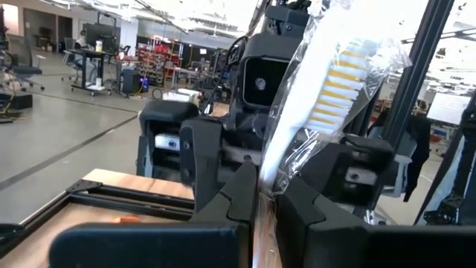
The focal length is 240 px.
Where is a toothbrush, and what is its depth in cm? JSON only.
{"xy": [316, 112], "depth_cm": 8.7}
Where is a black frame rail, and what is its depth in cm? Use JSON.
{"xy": [88, 193], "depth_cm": 60.4}
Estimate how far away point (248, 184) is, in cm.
8.3
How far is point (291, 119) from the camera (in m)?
0.09
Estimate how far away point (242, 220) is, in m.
0.06
